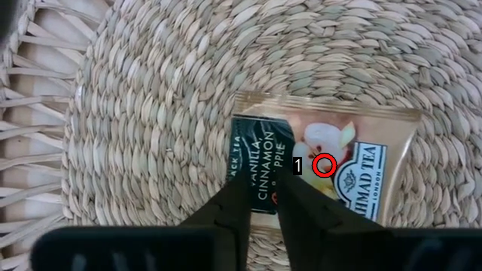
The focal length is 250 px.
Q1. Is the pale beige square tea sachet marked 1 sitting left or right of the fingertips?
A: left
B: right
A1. B

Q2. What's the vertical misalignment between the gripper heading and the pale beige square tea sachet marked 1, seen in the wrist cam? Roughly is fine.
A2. up by 5 millimeters

